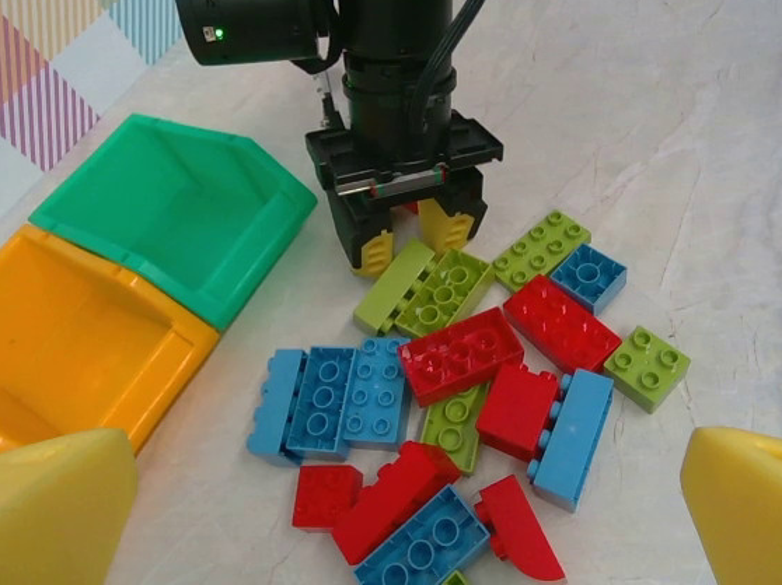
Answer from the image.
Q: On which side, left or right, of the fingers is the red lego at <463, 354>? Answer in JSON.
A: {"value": "right"}
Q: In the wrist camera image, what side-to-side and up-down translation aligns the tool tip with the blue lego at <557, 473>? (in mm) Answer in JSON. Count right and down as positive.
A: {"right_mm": 72, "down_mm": 136}
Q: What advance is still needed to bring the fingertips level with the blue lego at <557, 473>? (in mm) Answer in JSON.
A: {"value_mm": 119}
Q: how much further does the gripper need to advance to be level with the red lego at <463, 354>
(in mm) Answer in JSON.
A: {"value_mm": 186}
